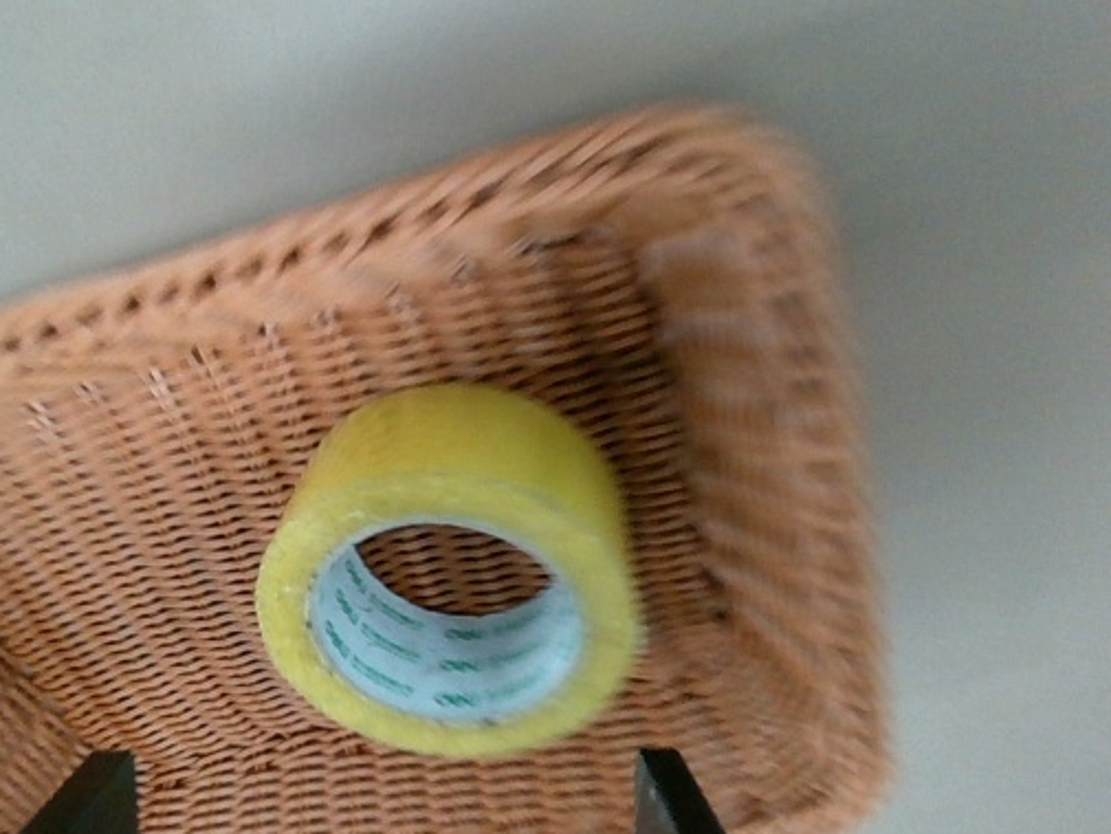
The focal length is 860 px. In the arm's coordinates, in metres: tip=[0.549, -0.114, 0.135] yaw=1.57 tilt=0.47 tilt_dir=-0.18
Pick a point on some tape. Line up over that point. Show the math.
Tape: at (458, 454)
Spot straight below the gripper: (426, 532)
Gap right in the image ≈ 0.008 m
Gap up in the image ≈ 0.018 m
Image right, in the arm's axes = (cos(yaw), sin(yaw)) = (cos(1.57), sin(1.57)) = (0.001, 1.000)
Image up, in the arm's axes = (-sin(yaw), cos(yaw)) = (-1.000, 0.001)
Move = gap right × image right + gap up × image up = 0.008 × (0.001, 1.000) + 0.018 × (-1.000, 0.001) = (-0.018, 0.008) m
Goal = tip + move = (0.549, -0.114) + (-0.018, 0.008) = (0.531, -0.106) m
Distance to move = √((-0.018)² + 0.008²) = 0.01970 m
Lined up before the move (within 0.02 m)? 0.01970 < 0.02, so yes
